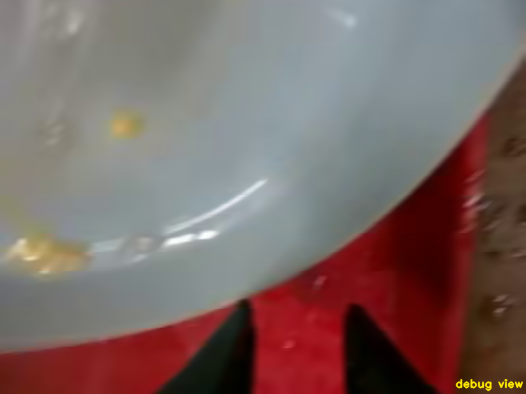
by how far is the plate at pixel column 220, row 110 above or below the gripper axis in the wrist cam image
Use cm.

Just 5 cm up.

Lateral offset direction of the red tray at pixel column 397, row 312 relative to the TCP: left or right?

From what I can see, right.

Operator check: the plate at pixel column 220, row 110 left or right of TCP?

Left, I think.

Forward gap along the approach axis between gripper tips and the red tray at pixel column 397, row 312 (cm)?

2 cm along the approach axis.

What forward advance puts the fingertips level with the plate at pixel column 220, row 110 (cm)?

Around 2 cm forward.

